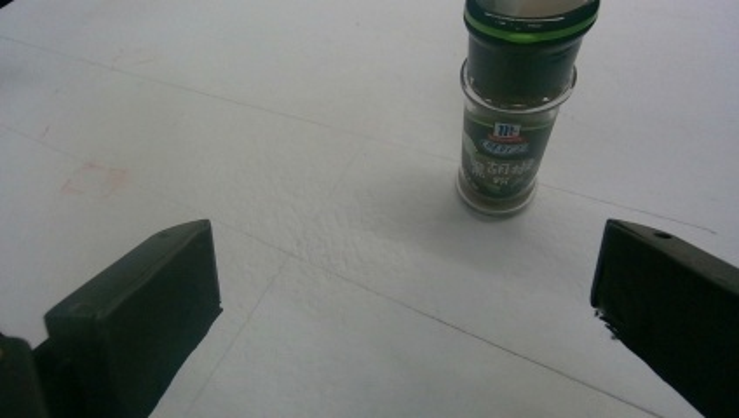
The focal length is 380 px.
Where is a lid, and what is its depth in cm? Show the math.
Pixel: (511, 21)
Edge pixels: (466, 21), (593, 21)
Span in pixels = 593 - 466 = 127 px
Real span ≈ 3.9 cm
Distance = focal length × real span / span in pixels = 380 × 3.9 / 127 = 11.7 cm
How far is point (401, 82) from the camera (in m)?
0.272
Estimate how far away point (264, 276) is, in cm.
20.5
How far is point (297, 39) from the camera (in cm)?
32.6
